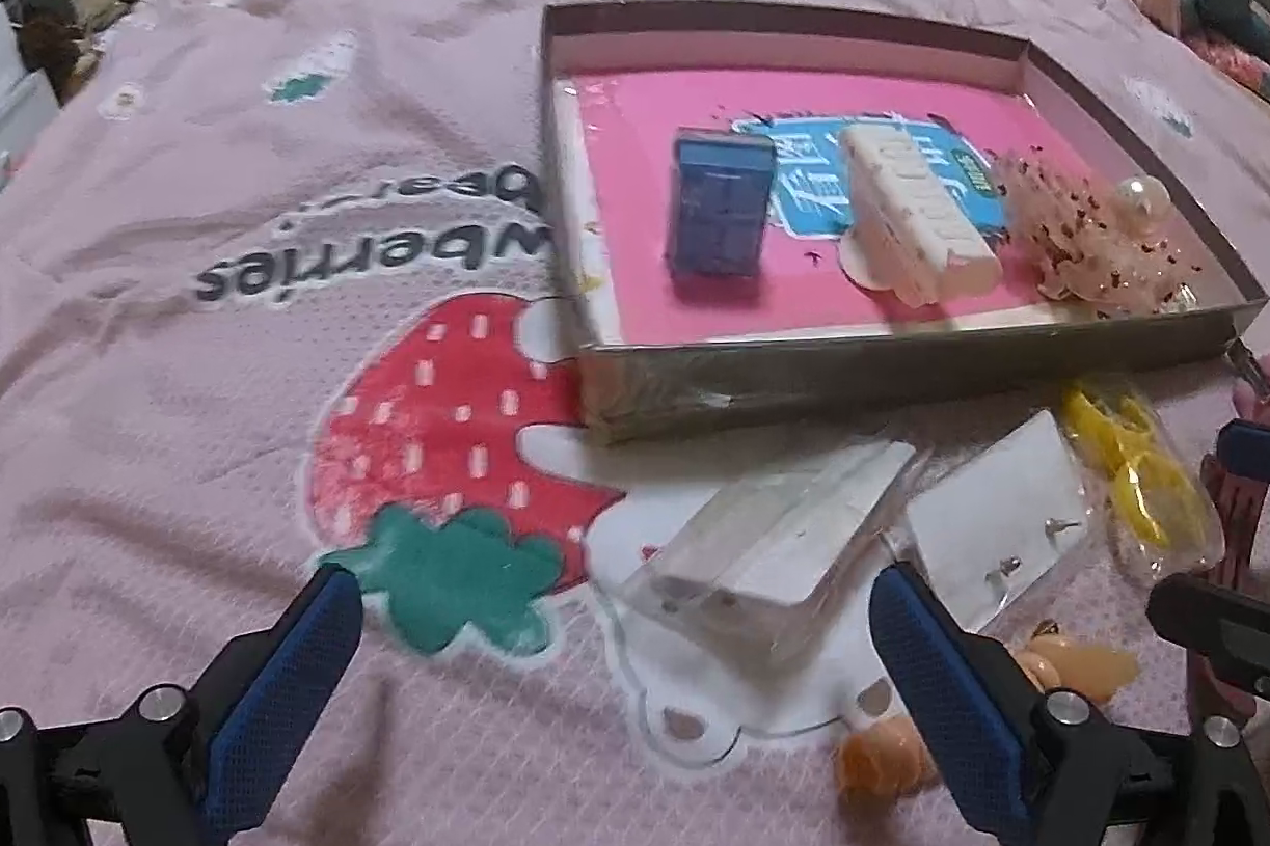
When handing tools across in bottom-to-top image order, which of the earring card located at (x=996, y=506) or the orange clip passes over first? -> The orange clip
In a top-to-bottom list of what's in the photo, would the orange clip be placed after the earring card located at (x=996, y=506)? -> Yes
